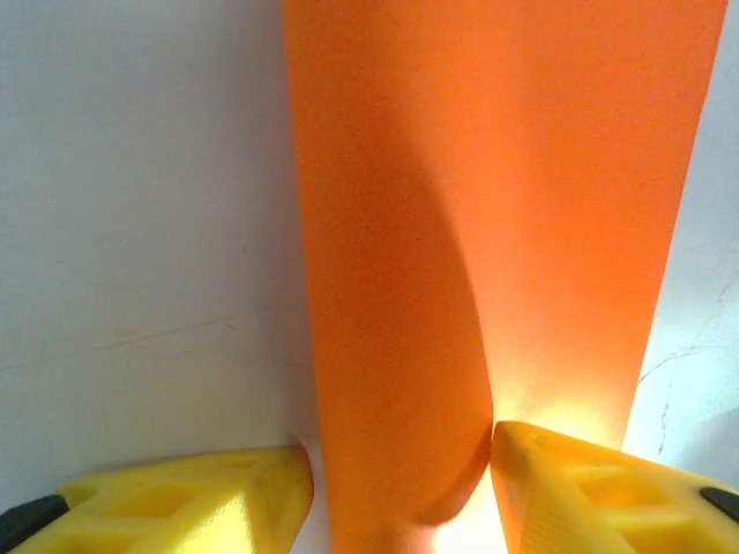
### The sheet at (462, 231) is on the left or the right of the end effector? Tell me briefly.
The sheet at (462, 231) is positioned to the gripper's right.

